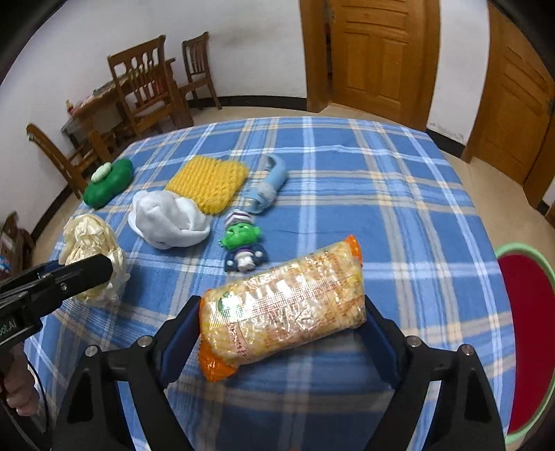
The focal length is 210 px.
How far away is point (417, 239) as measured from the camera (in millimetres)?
143

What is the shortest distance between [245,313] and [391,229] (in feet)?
0.414

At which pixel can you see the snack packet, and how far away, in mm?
[282, 305], 94 mm

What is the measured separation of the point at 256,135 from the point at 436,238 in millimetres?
244

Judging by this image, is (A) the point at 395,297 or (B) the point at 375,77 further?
(B) the point at 375,77

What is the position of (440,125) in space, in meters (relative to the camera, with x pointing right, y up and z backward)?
(1.183, 0.845, -1.035)

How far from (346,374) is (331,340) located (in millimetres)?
23

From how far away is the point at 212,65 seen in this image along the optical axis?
1.526 metres

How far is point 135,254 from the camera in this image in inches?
6.54

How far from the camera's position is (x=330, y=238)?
0.500 ft

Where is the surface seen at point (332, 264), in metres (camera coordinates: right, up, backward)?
(0.027, -0.012, -0.104)

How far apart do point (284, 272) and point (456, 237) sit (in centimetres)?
15.6

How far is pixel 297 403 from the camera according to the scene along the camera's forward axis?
0.092m

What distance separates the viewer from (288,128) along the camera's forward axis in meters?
0.264

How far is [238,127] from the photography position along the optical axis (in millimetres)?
285

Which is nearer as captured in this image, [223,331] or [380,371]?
[380,371]

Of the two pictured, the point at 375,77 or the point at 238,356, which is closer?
the point at 238,356

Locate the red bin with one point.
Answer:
[530,343]

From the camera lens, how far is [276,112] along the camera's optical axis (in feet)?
5.405
